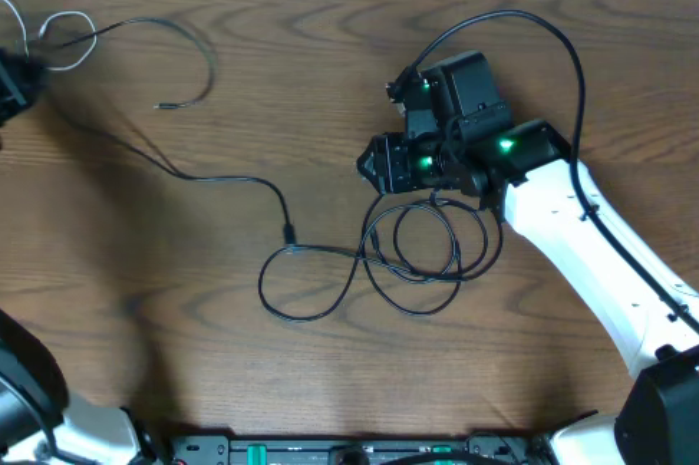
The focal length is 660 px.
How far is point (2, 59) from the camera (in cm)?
67.1
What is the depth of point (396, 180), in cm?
70.8
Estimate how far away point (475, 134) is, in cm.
60.5
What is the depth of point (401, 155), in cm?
71.0
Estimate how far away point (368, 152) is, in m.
0.767
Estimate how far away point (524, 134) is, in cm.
56.3
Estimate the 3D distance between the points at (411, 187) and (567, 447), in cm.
30.3
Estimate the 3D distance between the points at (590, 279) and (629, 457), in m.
0.134
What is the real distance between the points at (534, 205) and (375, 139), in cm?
24.2
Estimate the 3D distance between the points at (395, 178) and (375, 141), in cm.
5.1
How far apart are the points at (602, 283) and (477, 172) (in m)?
0.141
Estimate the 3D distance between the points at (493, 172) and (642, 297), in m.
0.154
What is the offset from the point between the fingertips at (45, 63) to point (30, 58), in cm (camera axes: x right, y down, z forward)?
-0.7, -0.1, -2.6
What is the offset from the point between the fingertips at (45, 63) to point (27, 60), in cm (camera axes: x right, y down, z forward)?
-0.8, 0.3, -3.1
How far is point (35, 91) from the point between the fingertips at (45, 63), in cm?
5.7
